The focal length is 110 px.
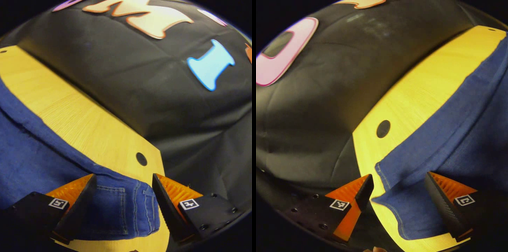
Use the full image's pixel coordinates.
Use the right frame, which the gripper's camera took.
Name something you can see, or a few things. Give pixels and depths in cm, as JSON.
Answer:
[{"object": "jeans", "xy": [470, 123], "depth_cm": 12.9}, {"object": "wooden table", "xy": [419, 90], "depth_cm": 27.3}]

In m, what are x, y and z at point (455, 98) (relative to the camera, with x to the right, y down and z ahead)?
(0.132, -0.059, 0.169)

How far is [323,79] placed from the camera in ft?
0.85

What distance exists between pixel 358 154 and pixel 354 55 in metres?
0.34

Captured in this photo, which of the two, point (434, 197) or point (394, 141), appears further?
point (394, 141)

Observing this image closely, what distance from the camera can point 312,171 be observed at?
0.47m

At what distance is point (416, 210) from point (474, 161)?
0.12m

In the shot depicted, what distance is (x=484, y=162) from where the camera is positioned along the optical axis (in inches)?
3.56

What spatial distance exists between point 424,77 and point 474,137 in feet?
0.81

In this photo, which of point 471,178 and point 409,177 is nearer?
point 471,178

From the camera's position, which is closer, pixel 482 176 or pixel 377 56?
pixel 482 176

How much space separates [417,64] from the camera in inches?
13.72

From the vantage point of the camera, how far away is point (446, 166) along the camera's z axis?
132mm

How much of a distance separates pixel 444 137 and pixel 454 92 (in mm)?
104

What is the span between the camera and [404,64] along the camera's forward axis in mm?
338

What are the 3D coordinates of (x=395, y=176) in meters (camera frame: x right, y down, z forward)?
(0.023, 0.110, 0.192)

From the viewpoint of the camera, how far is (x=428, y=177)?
0.12 m

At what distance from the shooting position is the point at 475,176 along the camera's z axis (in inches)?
3.57
